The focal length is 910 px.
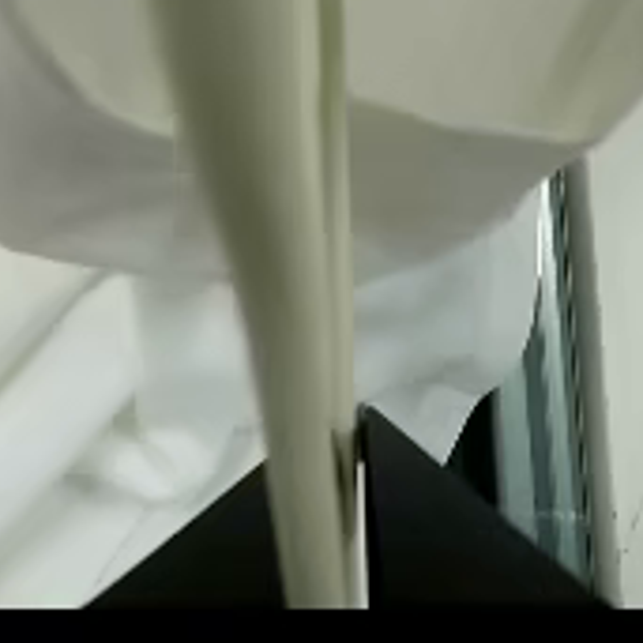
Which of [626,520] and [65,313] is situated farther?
[626,520]

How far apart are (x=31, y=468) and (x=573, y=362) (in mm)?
197

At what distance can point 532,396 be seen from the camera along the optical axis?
13.15 inches

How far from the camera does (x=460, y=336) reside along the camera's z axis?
1.011 ft

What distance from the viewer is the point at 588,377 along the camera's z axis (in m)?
0.339

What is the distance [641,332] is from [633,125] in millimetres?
79

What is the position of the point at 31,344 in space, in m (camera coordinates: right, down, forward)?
(-0.080, 0.006, 0.251)

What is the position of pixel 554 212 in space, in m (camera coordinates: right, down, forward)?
(0.087, -0.041, 0.337)

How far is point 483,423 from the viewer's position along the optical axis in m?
0.329

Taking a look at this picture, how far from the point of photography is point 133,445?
0.273m

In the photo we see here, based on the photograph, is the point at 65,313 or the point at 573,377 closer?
the point at 65,313

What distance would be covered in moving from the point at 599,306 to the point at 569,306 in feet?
0.036

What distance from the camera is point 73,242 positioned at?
0.244 metres

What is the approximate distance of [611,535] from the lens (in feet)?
1.114

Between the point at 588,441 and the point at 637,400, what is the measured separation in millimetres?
25

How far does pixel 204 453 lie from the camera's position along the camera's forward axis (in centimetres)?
28.0

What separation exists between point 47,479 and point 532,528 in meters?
0.178

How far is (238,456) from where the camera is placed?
0.955 ft

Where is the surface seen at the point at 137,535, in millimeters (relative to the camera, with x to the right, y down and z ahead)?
(-57, 67, 281)

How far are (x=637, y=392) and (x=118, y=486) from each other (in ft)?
0.636

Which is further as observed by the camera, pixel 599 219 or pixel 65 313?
pixel 599 219
